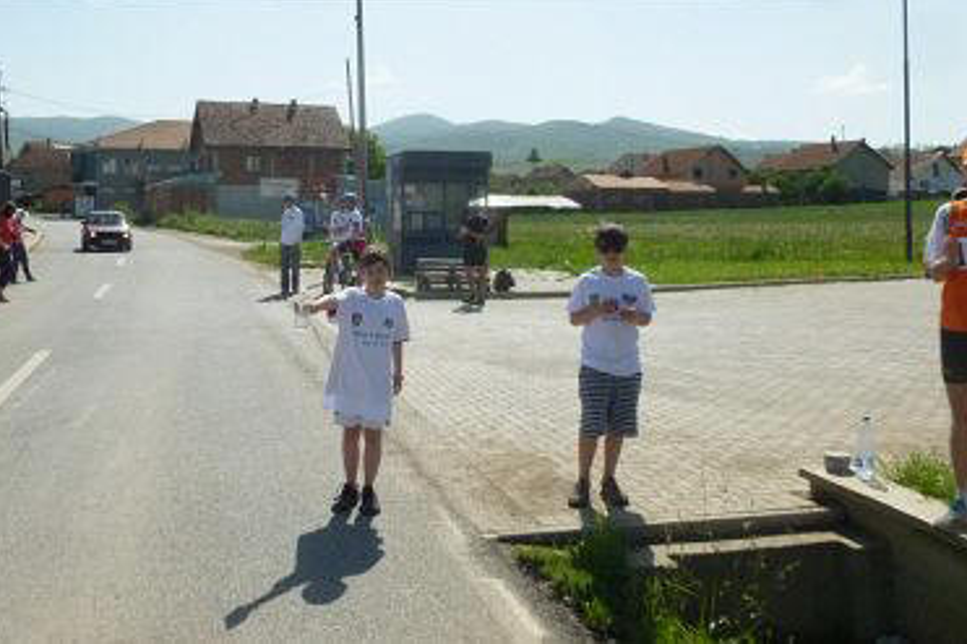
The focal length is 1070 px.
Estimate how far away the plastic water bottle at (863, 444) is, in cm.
628.1
